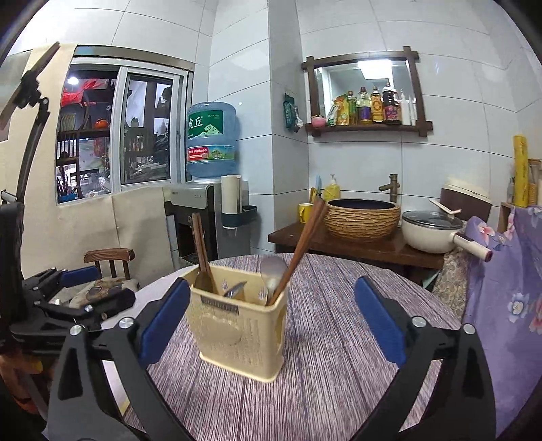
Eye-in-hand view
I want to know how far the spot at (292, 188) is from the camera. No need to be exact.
45 in.

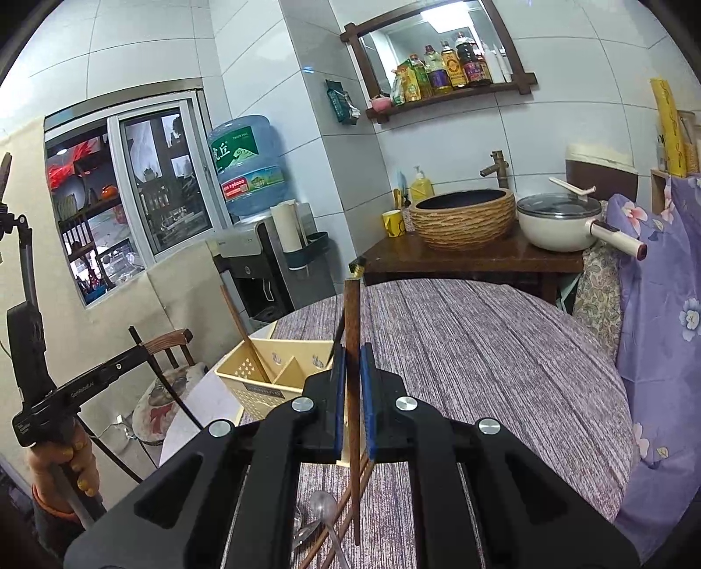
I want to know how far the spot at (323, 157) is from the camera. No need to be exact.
35 in.

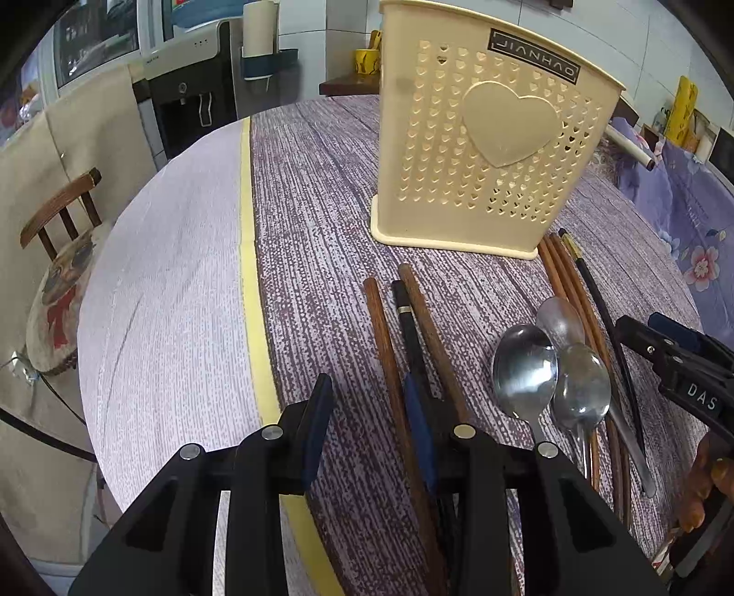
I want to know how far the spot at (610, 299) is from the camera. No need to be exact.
7 in.

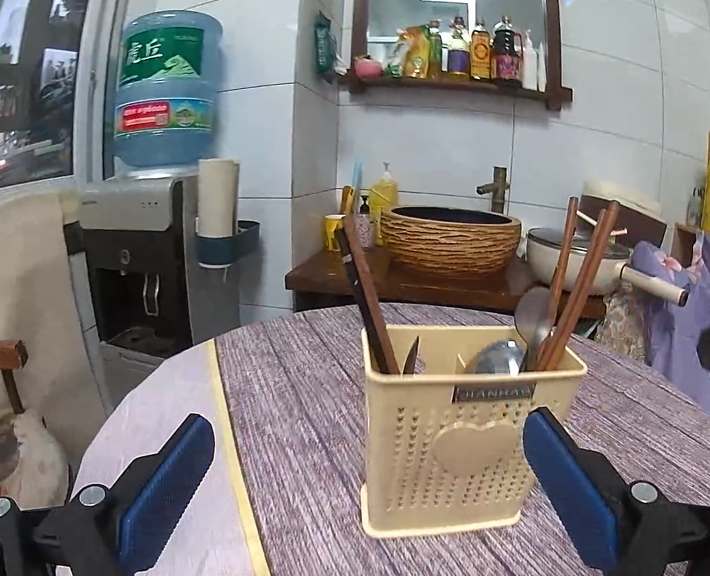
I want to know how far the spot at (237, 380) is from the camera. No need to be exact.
18 in.

